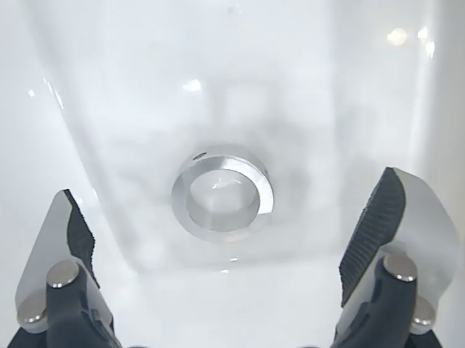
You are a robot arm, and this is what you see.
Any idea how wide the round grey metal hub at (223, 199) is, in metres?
0.054 m

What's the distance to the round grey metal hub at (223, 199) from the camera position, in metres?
0.163 m

